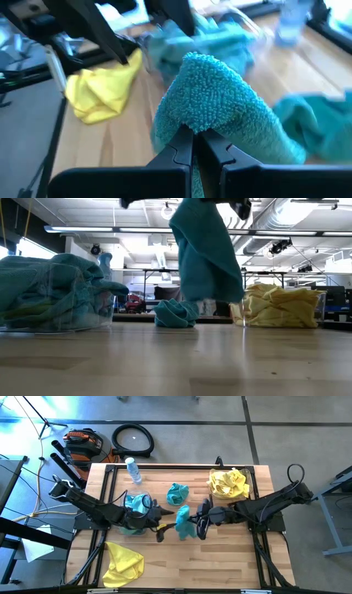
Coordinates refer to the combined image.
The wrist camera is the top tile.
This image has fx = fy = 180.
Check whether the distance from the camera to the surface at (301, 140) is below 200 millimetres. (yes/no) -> no
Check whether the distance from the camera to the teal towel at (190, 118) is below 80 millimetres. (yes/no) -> no
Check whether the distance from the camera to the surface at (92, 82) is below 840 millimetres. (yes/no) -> yes
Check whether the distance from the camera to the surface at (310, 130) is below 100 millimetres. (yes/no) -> no
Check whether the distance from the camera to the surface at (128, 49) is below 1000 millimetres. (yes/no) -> yes
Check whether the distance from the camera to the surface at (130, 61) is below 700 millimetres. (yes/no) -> yes
